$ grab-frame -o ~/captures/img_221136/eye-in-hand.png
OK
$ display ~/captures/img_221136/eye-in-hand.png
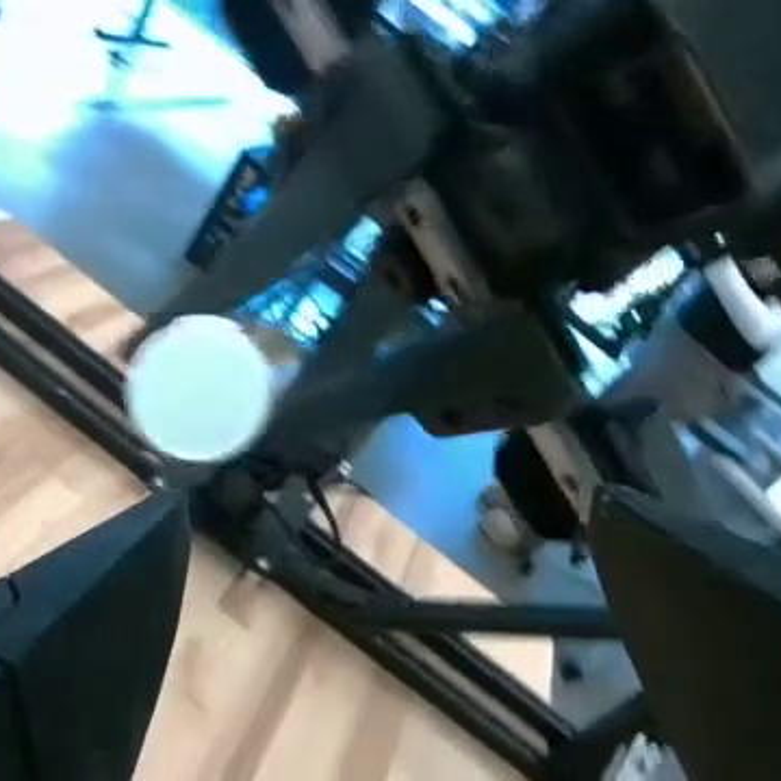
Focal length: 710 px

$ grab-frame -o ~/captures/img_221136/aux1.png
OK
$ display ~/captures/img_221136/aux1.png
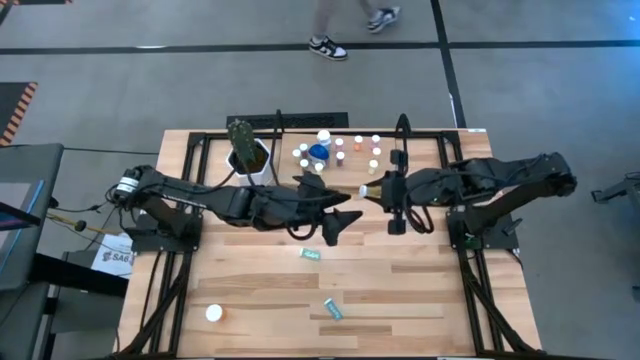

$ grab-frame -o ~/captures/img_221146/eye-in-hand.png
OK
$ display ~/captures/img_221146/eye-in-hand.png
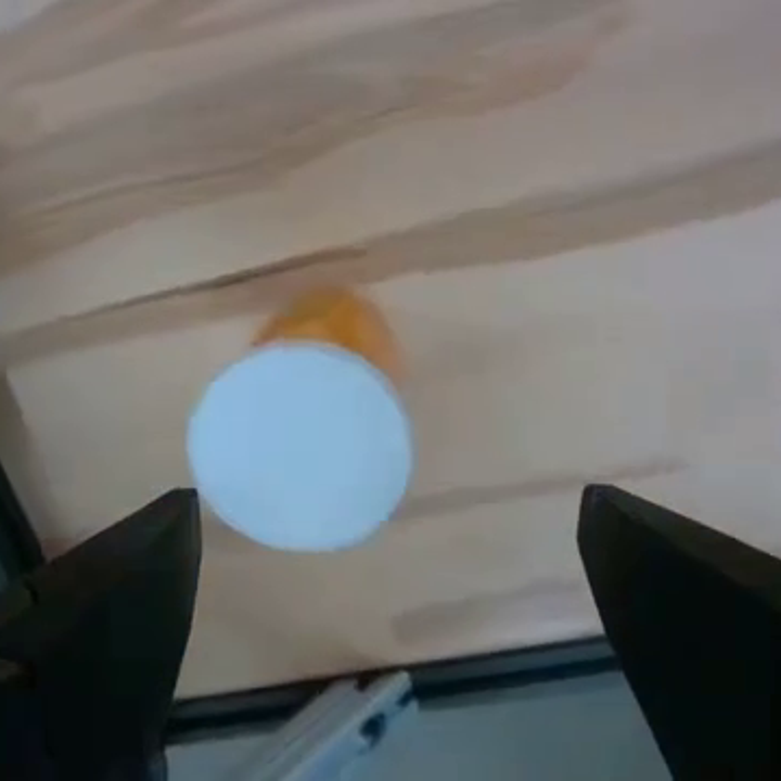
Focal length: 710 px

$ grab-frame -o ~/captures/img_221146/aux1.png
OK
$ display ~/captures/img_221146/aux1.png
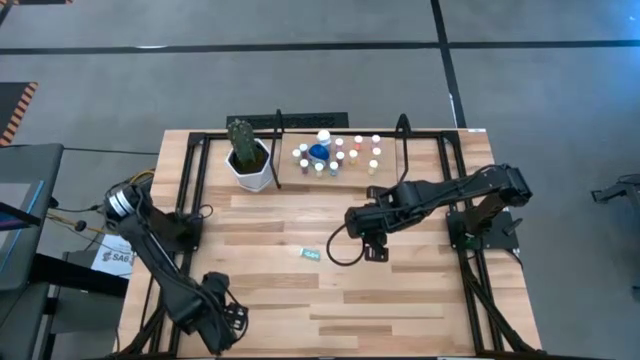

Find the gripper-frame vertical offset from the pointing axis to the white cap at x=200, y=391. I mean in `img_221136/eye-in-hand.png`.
Up: 1.2 centimetres
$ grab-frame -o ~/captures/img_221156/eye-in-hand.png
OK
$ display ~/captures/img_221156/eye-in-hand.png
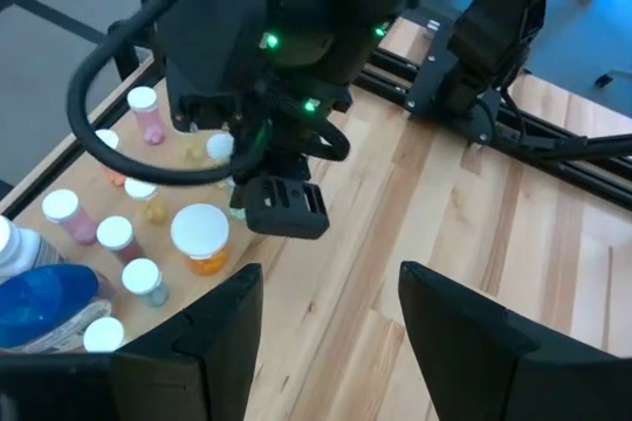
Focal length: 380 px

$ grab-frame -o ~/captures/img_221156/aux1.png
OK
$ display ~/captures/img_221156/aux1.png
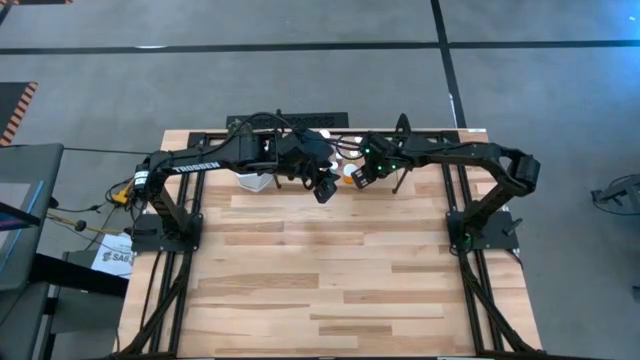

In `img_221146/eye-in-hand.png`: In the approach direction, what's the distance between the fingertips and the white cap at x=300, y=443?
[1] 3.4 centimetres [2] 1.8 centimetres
1
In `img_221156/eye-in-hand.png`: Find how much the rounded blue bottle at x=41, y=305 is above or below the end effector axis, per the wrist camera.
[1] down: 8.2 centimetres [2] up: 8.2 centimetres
1
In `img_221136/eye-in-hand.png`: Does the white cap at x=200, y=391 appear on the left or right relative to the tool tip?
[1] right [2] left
2
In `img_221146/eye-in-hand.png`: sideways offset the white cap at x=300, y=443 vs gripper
Left: 1.5 centimetres
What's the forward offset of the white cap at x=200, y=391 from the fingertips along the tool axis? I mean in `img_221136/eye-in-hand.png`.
2.5 centimetres
